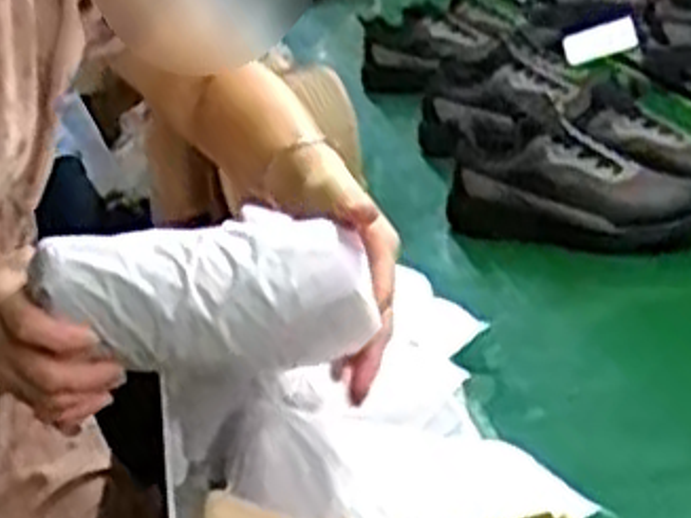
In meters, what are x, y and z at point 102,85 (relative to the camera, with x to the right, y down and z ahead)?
(-0.507, -0.362, 2.693)

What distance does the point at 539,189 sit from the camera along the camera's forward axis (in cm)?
145.1

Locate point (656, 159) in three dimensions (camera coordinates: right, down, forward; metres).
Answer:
(0.355, -0.115, 1.547)

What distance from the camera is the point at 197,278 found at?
77.3 centimetres

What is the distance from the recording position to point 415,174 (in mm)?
1752

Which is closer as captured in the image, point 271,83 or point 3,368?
point 3,368

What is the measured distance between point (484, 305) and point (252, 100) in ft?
1.48

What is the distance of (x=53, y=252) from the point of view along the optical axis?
0.74 metres

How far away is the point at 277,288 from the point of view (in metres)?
0.78

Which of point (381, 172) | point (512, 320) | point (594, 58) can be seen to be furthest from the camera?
point (594, 58)

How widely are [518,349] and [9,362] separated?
2.052ft

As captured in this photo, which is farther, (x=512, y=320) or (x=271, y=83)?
(x=512, y=320)

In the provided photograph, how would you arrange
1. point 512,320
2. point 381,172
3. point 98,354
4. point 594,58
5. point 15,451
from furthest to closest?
1. point 594,58
2. point 381,172
3. point 512,320
4. point 15,451
5. point 98,354

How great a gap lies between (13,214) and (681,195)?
721 mm

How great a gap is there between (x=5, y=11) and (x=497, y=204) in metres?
0.71

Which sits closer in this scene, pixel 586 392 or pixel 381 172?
pixel 586 392

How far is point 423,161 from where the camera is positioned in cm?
181.1

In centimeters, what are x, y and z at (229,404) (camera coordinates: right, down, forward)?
(-8.2, 10.3, 92.5)

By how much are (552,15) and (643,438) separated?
4.579ft

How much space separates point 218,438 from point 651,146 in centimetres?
78.9

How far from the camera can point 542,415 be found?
115.0 cm

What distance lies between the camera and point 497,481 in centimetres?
94.1

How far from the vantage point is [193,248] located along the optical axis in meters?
0.79
